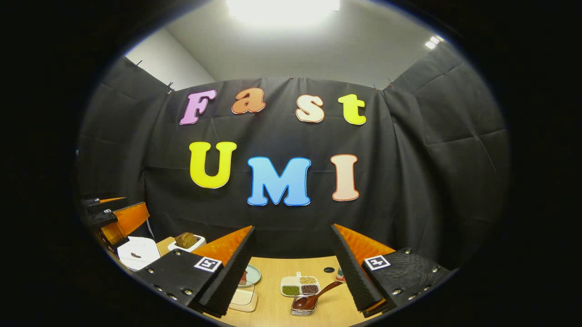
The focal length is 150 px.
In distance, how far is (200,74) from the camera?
1.469 meters

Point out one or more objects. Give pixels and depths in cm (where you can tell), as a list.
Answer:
- brown loaf (186,240): 43.5 cm
- white divided dish (292,281)
- white appliance (137,253)
- small bottle (340,273)
- small clear holder (298,311)

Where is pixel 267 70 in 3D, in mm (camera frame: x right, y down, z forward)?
(-357, -1595, 1699)

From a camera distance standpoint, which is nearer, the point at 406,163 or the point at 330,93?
the point at 406,163

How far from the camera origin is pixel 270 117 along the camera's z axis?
2.858 feet

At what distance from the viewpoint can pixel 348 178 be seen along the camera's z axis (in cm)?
81.7

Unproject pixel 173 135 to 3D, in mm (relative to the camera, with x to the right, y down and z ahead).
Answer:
(-799, -237, 733)

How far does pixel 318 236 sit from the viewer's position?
2.503 ft

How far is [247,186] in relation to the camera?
800 mm

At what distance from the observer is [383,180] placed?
772 millimetres

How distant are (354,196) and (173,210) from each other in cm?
114.0

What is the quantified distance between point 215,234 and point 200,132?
747mm

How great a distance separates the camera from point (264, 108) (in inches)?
34.49

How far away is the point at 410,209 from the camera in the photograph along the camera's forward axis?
23.19 inches

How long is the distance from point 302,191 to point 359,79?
199.4 centimetres

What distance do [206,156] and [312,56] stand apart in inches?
71.97

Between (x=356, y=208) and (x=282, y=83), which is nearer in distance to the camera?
(x=356, y=208)
